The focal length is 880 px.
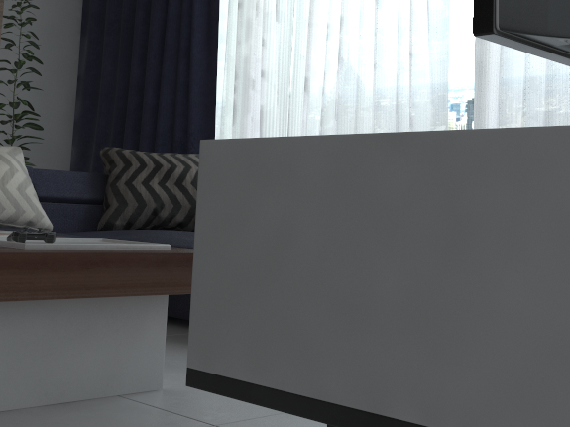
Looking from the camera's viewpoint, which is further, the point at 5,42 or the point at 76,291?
the point at 5,42

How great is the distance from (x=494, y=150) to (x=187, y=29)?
5347 mm

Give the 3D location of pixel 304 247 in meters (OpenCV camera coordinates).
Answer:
(0.01, 0.02, 0.65)

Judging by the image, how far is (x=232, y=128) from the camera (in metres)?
5.39

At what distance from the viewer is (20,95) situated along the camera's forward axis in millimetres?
6262

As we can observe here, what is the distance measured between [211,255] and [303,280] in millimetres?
104

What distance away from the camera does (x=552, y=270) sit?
1.68 ft

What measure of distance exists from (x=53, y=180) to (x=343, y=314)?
385cm

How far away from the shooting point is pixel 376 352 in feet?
1.98

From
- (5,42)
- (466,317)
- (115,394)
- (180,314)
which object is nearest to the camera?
(466,317)

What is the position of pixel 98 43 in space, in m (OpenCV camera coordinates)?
(-1.39, -1.27, 6.43)

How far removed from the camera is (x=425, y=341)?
0.57 metres

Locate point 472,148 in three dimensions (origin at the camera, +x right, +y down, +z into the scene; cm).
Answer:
(12, -4, 55)

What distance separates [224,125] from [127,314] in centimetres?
344

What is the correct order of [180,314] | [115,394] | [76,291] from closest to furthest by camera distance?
1. [76,291]
2. [115,394]
3. [180,314]

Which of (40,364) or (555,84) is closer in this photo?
(40,364)

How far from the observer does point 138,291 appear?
2049 mm

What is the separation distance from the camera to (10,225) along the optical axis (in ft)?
12.4

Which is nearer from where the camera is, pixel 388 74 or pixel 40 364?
pixel 40 364

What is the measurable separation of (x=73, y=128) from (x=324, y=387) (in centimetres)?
621

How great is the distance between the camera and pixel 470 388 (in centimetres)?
55

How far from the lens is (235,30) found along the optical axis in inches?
216

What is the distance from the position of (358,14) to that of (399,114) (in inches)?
26.5
